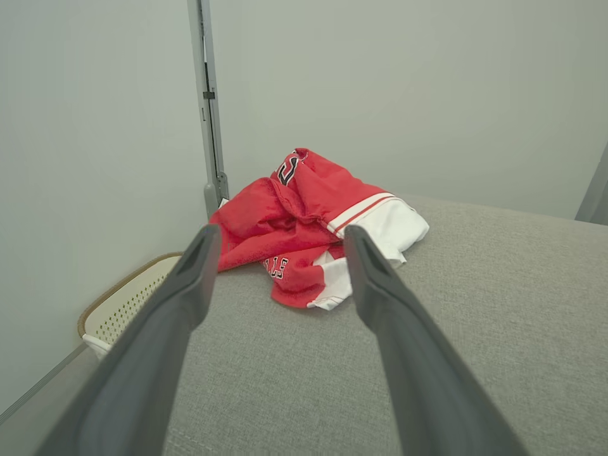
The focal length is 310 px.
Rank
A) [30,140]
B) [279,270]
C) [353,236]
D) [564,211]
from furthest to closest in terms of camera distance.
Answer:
[564,211] → [30,140] → [279,270] → [353,236]

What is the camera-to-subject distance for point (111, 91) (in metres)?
0.519

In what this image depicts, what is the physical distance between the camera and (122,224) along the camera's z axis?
60.6cm

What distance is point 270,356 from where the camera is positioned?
0.867 ft

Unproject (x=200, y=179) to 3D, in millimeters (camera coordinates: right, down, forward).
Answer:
(-290, -136, 840)

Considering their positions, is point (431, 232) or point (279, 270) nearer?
point (279, 270)

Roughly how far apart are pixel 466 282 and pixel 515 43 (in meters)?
0.591

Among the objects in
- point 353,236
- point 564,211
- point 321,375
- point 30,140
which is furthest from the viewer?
point 564,211

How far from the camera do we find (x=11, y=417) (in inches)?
17.38

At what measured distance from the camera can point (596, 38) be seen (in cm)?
60.7

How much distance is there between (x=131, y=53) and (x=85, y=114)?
0.526 ft

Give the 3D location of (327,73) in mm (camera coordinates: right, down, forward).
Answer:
(59, -388, 774)

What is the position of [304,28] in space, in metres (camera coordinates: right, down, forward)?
(0.003, -0.487, 0.740)

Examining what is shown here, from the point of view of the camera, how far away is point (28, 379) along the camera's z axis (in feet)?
1.518

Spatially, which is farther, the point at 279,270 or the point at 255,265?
the point at 255,265

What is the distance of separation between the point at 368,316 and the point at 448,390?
0.029 m

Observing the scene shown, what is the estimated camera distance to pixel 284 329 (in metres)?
0.285

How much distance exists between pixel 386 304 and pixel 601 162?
2.898 feet

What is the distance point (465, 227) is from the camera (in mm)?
445

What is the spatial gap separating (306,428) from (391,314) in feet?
0.630

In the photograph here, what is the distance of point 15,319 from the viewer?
0.429m

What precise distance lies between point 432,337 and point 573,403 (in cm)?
25.5

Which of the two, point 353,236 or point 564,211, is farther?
point 564,211
